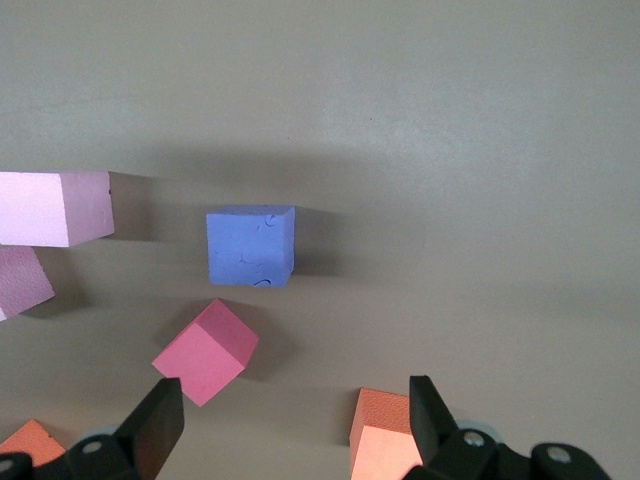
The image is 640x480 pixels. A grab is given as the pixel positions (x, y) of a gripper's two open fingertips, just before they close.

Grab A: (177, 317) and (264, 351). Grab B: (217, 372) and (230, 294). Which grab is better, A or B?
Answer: A

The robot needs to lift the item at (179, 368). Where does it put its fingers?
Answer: [[176, 320], [241, 376]]

